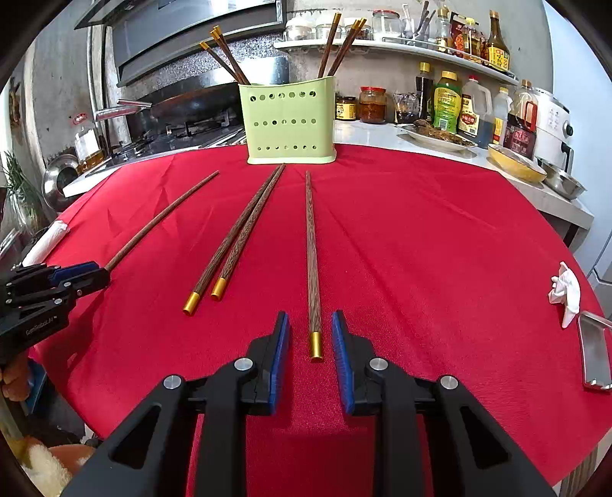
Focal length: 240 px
[INFO] estimated depth of point x=301, y=225: 0.210 meters
[INFO] sensor-to-point x=142, y=369 distance: 0.109 meters
[INFO] the red cloth located at x=421, y=249 depth estimate: 0.182 meters
[INFO] which farther point x=350, y=180 or point x=160, y=313: point x=350, y=180
[INFO] the red cloth located at x=421, y=249 to point x=177, y=283 straight line: 0.199 meters
[INFO] deeper of point x=138, y=295 and point x=299, y=75: point x=299, y=75
